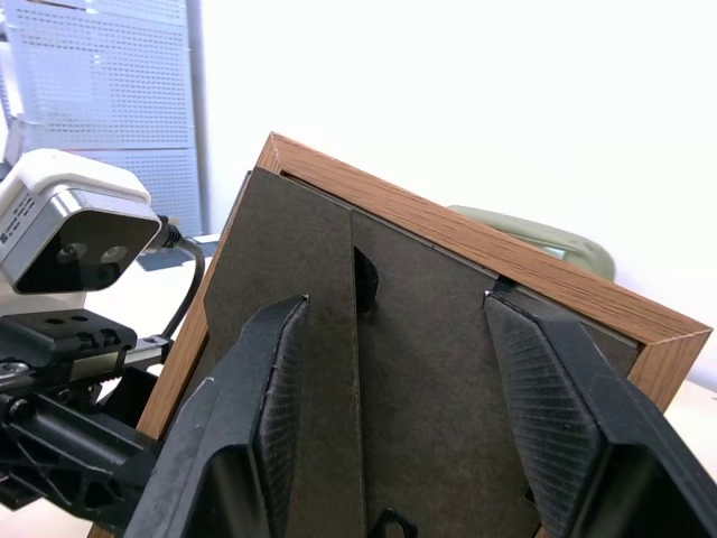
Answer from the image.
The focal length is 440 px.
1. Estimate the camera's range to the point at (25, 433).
117 mm
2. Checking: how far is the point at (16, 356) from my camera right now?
129 mm
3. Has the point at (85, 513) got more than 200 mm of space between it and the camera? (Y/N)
N
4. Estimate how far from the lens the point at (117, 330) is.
159 mm
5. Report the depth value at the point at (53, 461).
117 mm
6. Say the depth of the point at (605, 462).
59 mm
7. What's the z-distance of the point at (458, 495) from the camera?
108 mm
